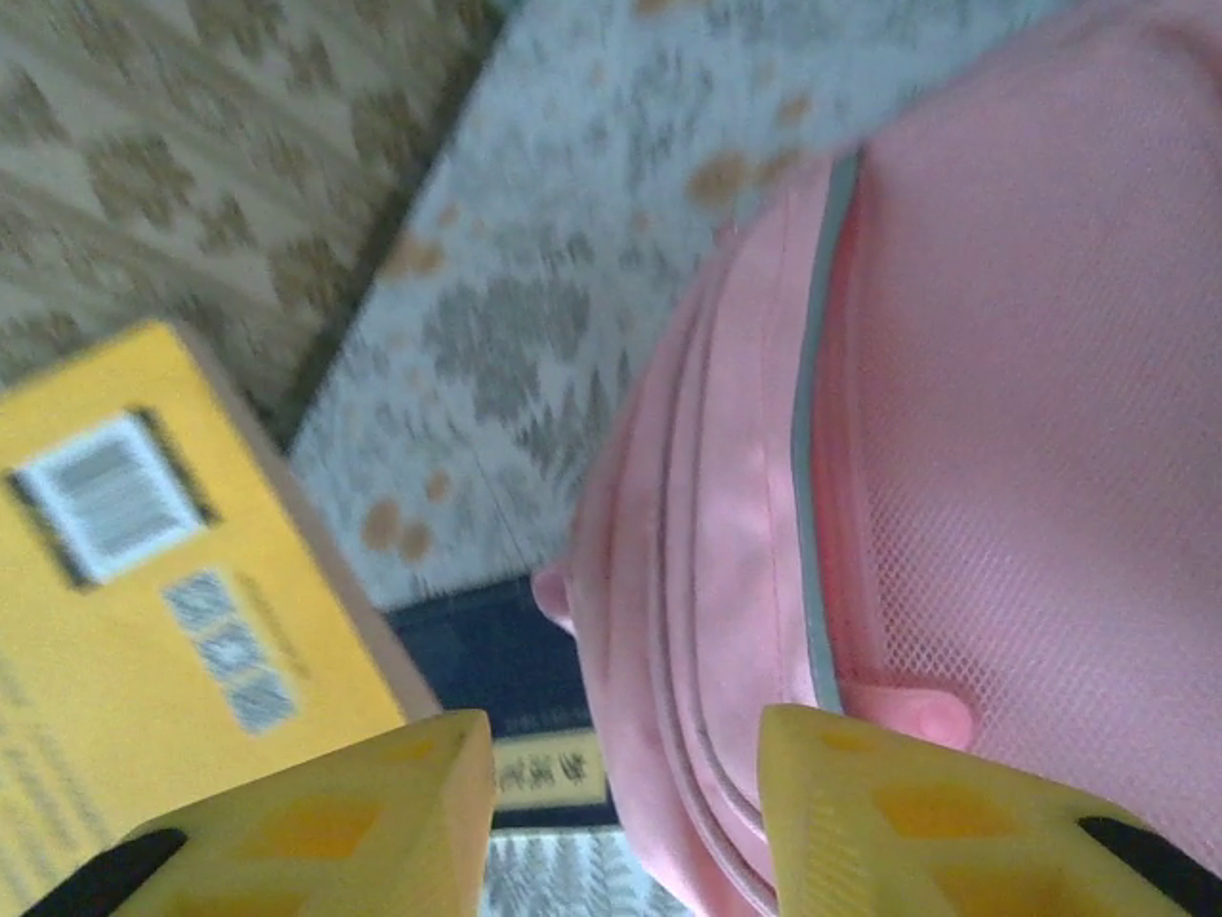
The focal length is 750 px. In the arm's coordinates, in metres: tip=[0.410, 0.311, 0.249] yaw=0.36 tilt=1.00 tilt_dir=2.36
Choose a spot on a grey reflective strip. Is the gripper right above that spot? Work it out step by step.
Grey reflective strip: pixel (842, 180)
Going straight down, the gripper lands at: (973, 774)
Gap right in the image ≈ 0.021 m, after correcting for the viewing angle (in raw pixels, the point is left of the landing spot)
Gap up in the image ≈ 0.161 m
Image right, in the arm's axes = (cos(yaw), sin(yaw)) = (cos(0.36), sin(0.36)) = (0.936, 0.352)
Image up, in the arm's axes = (-sin(yaw), cos(yaw)) = (-0.352, 0.936)
Move = gap right × image right + gap up × image up = 0.021 × (0.936, 0.352) + 0.161 × (-0.352, 0.936) = (-0.037, 0.158) m
New position = tip + move = (0.410, 0.311) + (-0.037, 0.158) = (0.373, 0.469) m
Distance to move = √((-0.037)² + 0.158²) = 0.162 m
Lined up (within 0.02 m)? 0.162 ≥ 0.02, so no
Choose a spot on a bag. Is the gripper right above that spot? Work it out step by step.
Bag: pixel (905, 482)
Going straight down, the gripper lands at: (973, 774)
Gap right in the image ≈ 0.019 m, after correcting for the viewing angle (in raw pixels, the point is left of the landing spot)
Gap up in the image ≈ 0.068 m
Image right, in the arm's axes = (cos(yaw), sin(yaw)) = (cos(0.36), sin(0.36)) = (0.936, 0.352)
Image up, in the arm's axes = (-sin(yaw), cos(yaw)) = (-0.352, 0.936)
Move = gap right × image right + gap up × image up = 0.019 × (0.936, 0.352) + 0.068 × (-0.352, 0.936) = (-0.006, 0.070) m
New position = tip + move = (0.410, 0.311) + (-0.006, 0.070) = (0.404, 0.381) m
Distance to move = √((-0.006)² + 0.070²) = 0.070 m
Lined up (within 0.02 m)? 0.070 ≥ 0.02, so no
